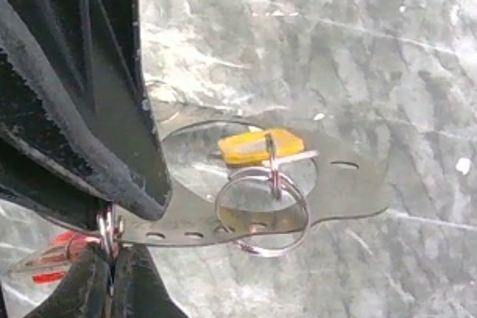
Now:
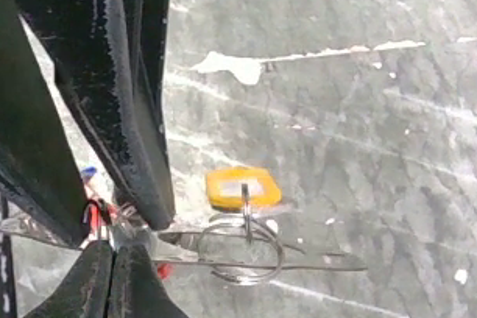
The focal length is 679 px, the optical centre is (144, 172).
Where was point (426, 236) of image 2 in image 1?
[424, 125]
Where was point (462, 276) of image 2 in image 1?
[464, 165]
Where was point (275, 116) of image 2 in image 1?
[252, 2]
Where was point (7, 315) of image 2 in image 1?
out of view
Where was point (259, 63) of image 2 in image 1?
out of view
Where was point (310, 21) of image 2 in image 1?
out of view
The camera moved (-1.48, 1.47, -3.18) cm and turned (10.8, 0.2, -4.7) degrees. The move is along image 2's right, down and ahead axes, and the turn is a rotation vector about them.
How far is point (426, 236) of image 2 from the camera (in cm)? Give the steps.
Same point in image 1: (424, 125)
Lens distortion: small
Corrected for the turn = (424, 125) rotated by (-10.8, -0.2, 4.7) degrees = (421, 277)
Disparity in y = 277 - 236 = 41 px
Pixels from centre = 277 - 172 = 105 px
Depth = (focal length * move down - pixels from centre * move ahead) / disparity = (679 * 1.47 - 105 * (-3.18)) / 41 = (998.13 - (-333.9)) / 41 = 1332.03 / 41 = 32.5 cm
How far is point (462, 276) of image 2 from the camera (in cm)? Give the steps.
Same point in image 1: (464, 165)
Lens distortion: small
Corrected for the turn = (464, 165) rotated by (-10.8, -0.2, 4.7) degrees = (462, 321)
Disparity in y = 321 - 276 = 45 px
Pixels from centre = 321 - 172 = 149 px
Depth = (focal length * move down - pixels from centre * move ahead) / disparity = (679 * 1.47 - 149 * (-3.18)) / 45 = (998.13 - (-473.82)) / 45 = 1471.95 / 45 = 32.7 cm
